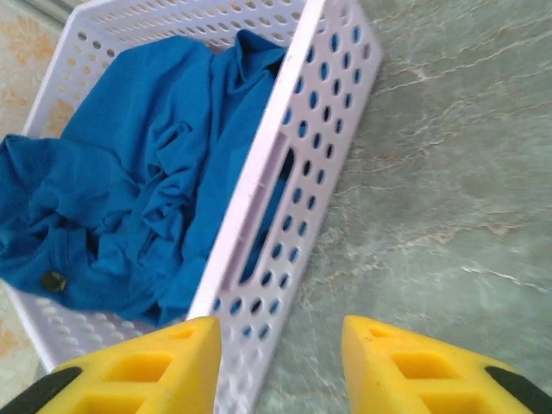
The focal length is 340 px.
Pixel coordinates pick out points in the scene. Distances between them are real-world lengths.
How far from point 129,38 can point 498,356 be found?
0.37 metres

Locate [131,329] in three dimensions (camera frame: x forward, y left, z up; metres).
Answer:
(0.243, 0.108, -0.091)

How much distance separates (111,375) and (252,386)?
0.465ft

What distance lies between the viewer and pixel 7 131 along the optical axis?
1.254ft

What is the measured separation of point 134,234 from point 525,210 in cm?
23.6

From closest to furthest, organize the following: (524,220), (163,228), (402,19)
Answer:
1. (524,220)
2. (402,19)
3. (163,228)

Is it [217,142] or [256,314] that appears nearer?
[256,314]

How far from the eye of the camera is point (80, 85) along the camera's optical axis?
37.4cm

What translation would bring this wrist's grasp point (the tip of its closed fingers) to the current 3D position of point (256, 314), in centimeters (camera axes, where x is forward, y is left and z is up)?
(7.7, 1.2, -2.1)

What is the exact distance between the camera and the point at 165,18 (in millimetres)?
277

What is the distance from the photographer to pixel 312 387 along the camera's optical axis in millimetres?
182

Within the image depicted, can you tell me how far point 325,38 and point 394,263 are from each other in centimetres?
11.3

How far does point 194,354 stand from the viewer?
70 millimetres

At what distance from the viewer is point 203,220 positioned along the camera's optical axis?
22.4 centimetres

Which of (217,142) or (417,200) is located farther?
(217,142)

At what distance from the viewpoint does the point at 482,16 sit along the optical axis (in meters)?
0.18

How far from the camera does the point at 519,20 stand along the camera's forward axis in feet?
0.54

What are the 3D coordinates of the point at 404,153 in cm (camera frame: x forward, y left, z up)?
(18.3, -6.8, 2.8)

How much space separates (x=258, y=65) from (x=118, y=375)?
0.22 m

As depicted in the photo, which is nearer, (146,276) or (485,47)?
(485,47)

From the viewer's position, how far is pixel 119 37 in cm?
32.7

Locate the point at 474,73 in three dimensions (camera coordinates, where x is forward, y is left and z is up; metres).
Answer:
(0.171, -0.100, 0.067)

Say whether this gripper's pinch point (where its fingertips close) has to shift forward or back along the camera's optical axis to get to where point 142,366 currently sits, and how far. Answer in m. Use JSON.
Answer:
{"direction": "back", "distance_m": 0.022}

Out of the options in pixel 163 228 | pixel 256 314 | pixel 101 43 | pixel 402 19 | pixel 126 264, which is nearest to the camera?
pixel 256 314

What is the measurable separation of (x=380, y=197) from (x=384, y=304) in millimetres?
57

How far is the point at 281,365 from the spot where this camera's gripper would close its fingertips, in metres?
0.12

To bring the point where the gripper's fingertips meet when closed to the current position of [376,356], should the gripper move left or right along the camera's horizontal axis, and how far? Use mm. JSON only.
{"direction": "right", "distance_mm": 19}
